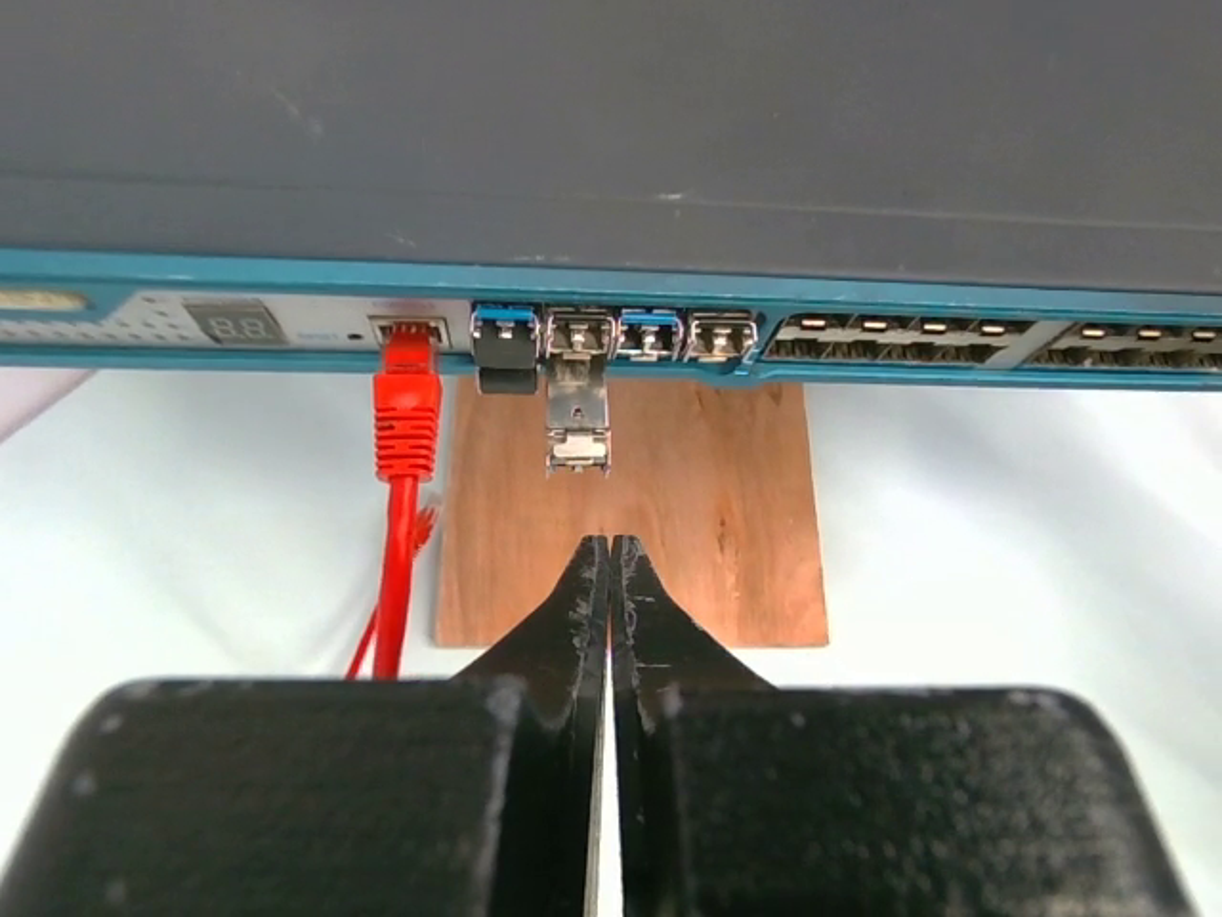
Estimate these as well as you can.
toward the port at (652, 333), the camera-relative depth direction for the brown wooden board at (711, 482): closer
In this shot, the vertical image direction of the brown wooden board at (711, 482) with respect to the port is down.
